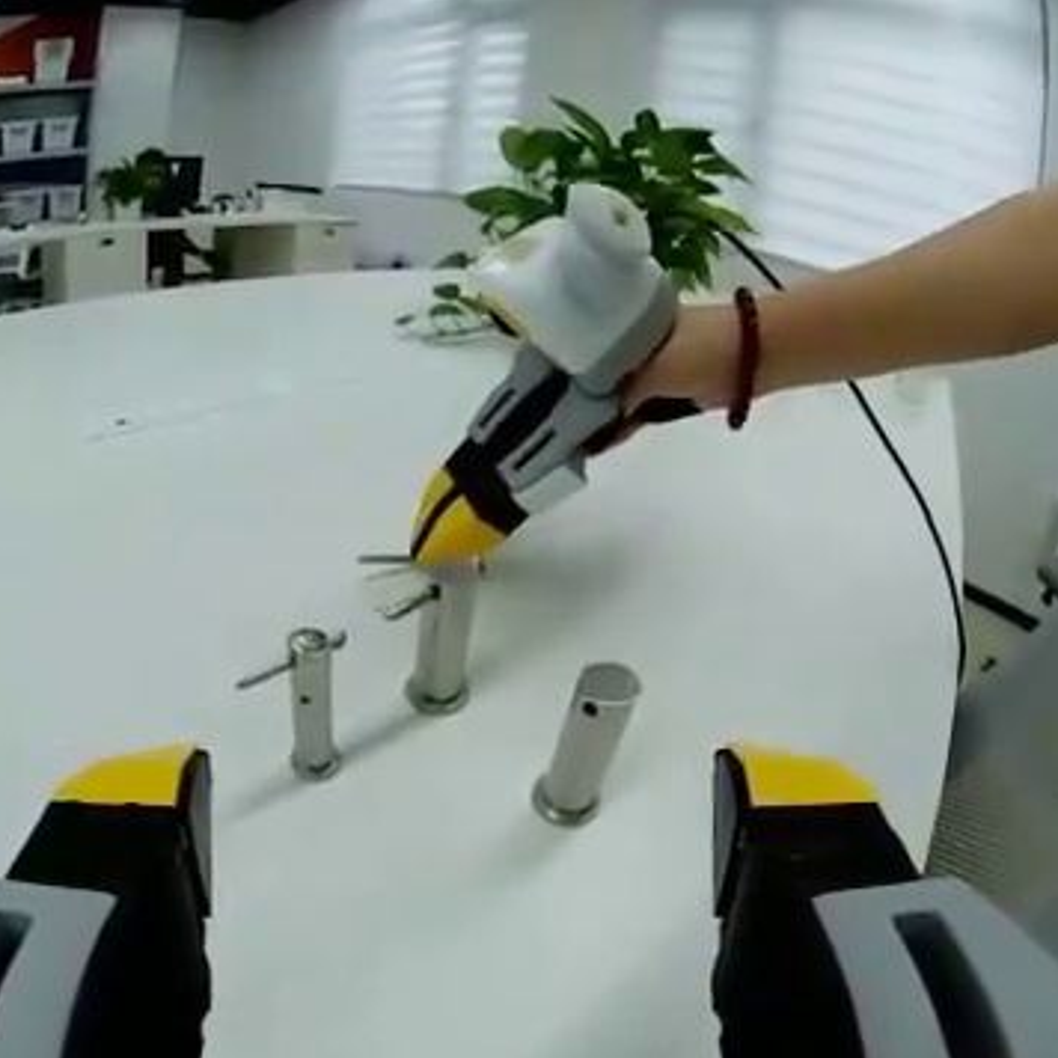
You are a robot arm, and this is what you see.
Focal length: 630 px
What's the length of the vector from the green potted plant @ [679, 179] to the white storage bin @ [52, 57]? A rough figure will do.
5.23m
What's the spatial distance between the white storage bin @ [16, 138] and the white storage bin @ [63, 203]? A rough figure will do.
0.74m
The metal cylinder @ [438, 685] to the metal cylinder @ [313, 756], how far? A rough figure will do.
0.06m
